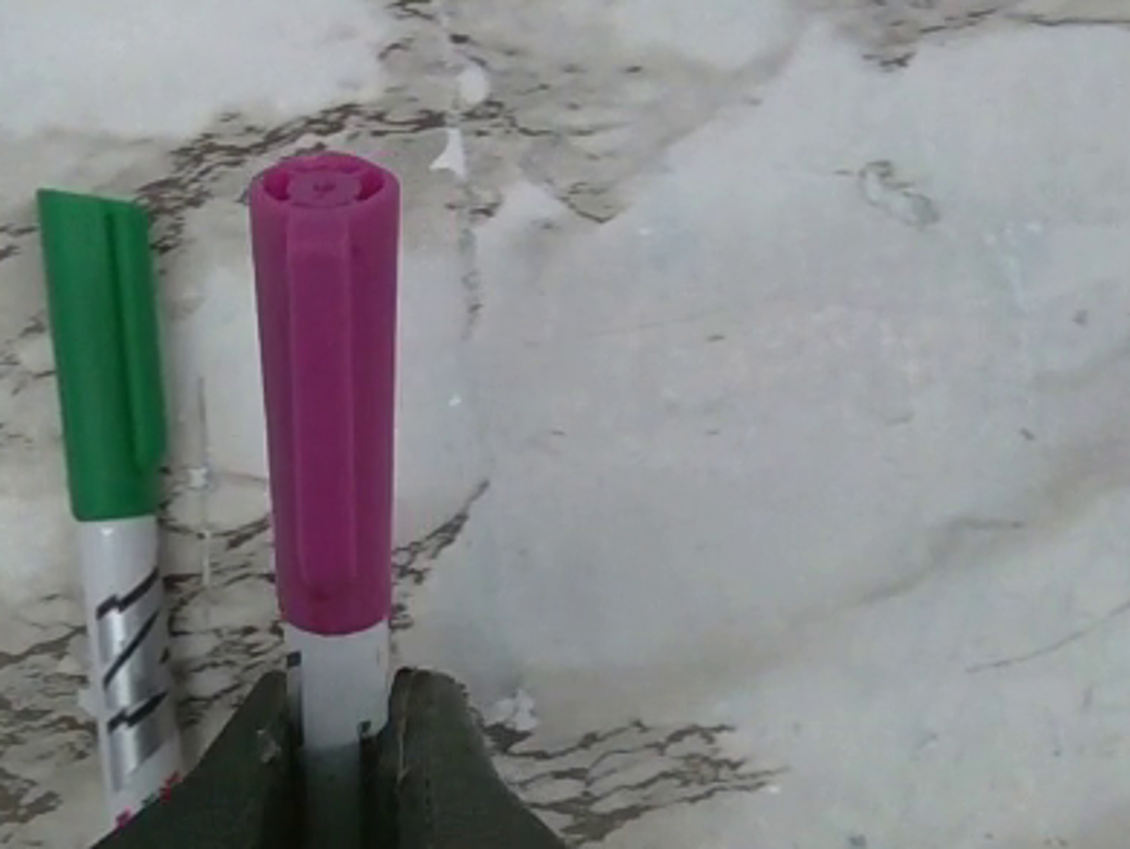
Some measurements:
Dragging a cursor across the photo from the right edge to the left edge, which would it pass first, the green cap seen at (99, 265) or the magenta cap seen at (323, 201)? The magenta cap.
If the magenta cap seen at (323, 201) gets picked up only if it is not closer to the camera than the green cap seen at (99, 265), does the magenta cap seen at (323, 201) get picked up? No.
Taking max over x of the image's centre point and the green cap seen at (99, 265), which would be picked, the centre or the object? The centre.
